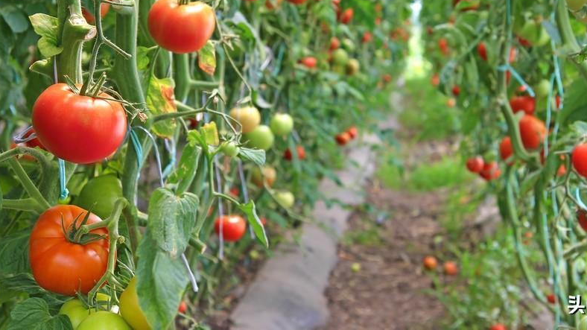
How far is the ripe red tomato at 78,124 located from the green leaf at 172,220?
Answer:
11.8 cm
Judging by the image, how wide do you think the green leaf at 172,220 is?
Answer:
4.2 cm
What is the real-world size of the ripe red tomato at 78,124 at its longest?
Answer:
8.4 cm
